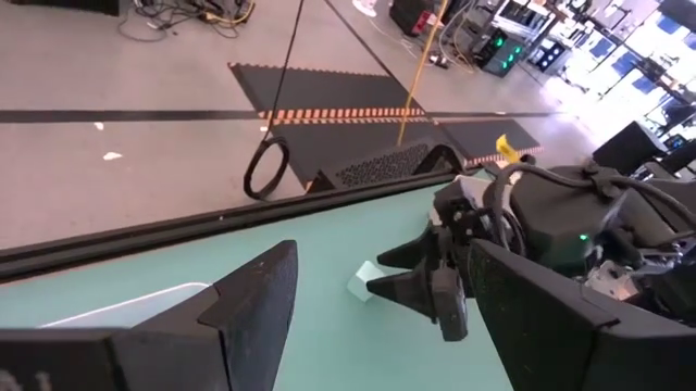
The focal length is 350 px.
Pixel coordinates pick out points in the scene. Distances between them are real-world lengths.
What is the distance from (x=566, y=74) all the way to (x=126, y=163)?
5.325m

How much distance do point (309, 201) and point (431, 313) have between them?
20.7 cm

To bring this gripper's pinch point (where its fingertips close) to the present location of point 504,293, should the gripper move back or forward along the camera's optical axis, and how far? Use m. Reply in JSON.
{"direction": "back", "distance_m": 0.024}

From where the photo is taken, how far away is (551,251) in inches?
10.24

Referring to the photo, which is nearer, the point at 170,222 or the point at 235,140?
the point at 170,222

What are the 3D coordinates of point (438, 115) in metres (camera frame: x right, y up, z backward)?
(0.724, 0.686, -2.898)

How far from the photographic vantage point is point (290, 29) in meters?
2.734

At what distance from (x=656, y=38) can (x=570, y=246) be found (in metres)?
5.407

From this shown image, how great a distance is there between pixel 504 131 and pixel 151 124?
292.6 centimetres

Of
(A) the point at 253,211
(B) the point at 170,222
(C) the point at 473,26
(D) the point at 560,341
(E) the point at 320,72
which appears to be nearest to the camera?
(D) the point at 560,341

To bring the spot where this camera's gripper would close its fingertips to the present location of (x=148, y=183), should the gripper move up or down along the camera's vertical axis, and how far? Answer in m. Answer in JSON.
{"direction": "up", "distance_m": 0.080}

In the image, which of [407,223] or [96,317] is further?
[407,223]

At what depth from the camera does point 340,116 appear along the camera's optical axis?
7.298ft

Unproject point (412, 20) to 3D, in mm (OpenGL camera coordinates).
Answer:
(668, 1934, -3784)

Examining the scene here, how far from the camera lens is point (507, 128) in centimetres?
337.7

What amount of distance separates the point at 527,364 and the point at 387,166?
109.9 centimetres

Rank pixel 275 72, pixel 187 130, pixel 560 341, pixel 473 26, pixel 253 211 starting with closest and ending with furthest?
1. pixel 560 341
2. pixel 253 211
3. pixel 187 130
4. pixel 275 72
5. pixel 473 26

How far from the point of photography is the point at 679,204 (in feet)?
0.905

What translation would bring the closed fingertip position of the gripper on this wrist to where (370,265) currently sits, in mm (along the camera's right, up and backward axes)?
(13, -59, -304)

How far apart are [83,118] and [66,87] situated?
0.199m

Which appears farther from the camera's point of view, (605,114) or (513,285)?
(605,114)

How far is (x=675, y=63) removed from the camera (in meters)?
3.957

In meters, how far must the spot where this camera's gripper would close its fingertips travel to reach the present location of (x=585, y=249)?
0.219

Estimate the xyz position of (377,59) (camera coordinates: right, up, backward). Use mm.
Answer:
(238, 1231, -3093)

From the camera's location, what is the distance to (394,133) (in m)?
2.400

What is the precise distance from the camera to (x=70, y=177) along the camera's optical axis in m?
1.215

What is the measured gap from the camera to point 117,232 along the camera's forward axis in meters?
0.317
